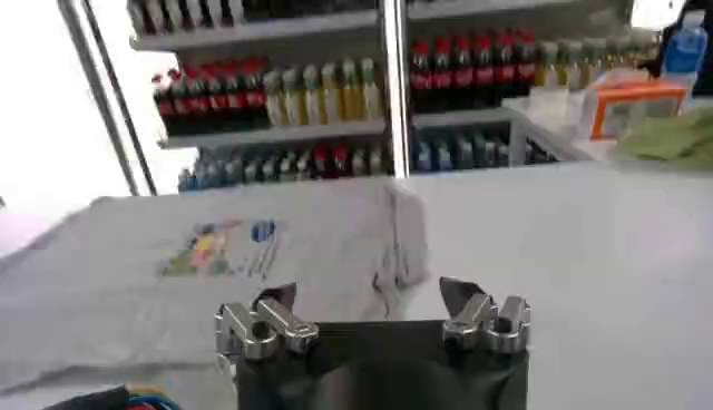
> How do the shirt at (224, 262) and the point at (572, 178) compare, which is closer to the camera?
Looks like the shirt at (224, 262).
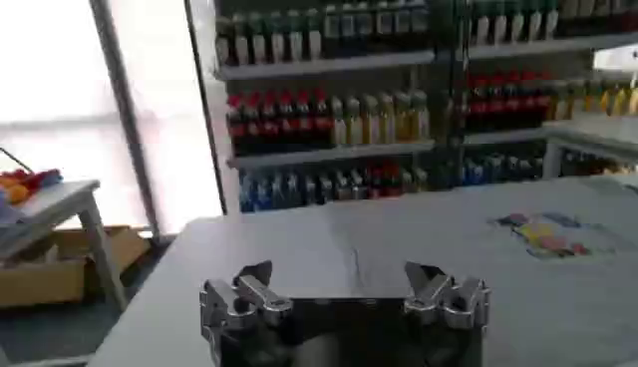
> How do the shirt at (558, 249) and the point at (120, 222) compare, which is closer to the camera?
Looks like the shirt at (558, 249).
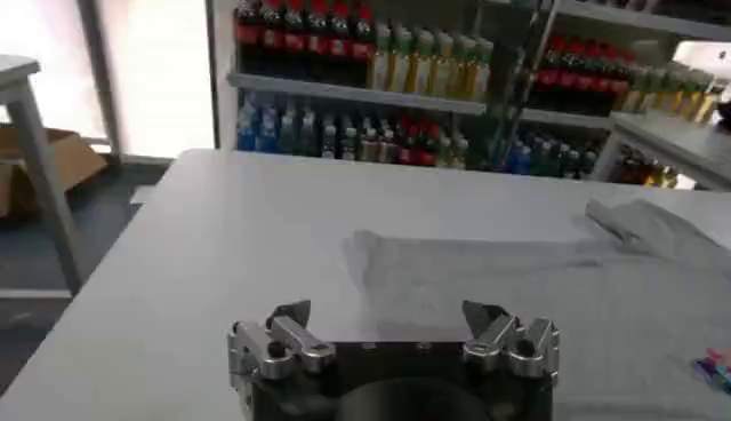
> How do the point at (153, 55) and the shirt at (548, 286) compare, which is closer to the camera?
Looks like the shirt at (548, 286).
